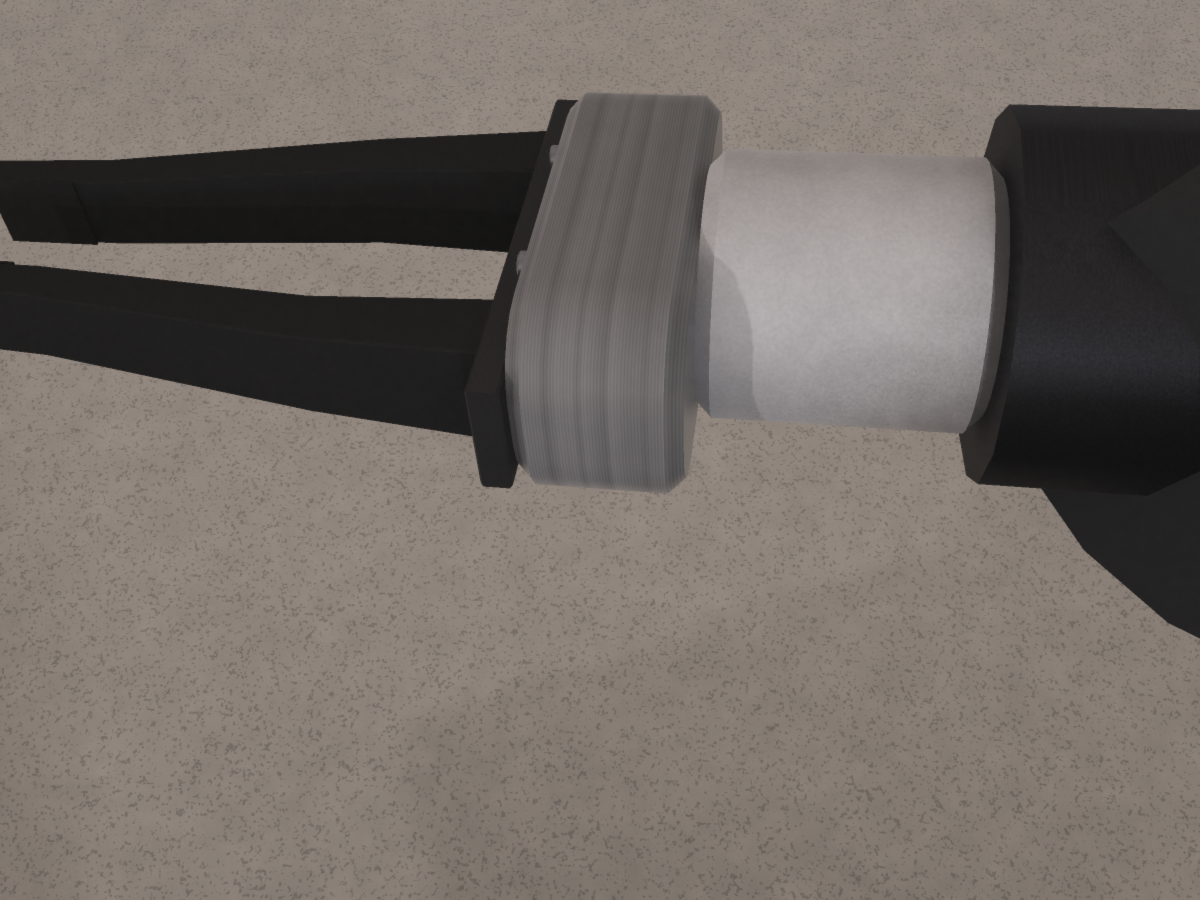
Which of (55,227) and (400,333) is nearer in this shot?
(400,333)

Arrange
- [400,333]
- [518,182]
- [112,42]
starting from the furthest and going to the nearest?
1. [112,42]
2. [518,182]
3. [400,333]

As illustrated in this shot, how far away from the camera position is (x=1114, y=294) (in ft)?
0.665

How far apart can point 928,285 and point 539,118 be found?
1912 mm

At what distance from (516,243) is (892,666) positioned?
53.21 inches

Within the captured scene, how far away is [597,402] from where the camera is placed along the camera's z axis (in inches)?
8.34

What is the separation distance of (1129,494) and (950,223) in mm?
61

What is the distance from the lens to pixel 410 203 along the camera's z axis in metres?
0.269

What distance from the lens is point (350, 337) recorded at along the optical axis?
22.6cm

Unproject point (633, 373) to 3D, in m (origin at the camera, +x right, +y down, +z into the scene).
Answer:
(0.006, -0.013, 0.209)

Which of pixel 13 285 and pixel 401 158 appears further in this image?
pixel 401 158

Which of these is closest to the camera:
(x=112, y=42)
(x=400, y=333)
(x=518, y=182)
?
(x=400, y=333)

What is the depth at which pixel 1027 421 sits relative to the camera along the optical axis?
0.702ft

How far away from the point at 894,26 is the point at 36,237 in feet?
6.943

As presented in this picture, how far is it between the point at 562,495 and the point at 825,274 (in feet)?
4.697

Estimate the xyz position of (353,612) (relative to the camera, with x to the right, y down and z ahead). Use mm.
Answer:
(-301, 199, 1549)

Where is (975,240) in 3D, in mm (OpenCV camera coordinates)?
(64, -36, 215)

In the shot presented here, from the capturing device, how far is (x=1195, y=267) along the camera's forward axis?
0.195 metres

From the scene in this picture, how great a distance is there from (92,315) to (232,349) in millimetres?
30

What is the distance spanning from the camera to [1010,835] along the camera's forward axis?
139.3 cm

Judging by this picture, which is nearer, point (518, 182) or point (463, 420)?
point (463, 420)

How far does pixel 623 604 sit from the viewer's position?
1.555 metres

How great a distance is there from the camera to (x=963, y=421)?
23.0cm
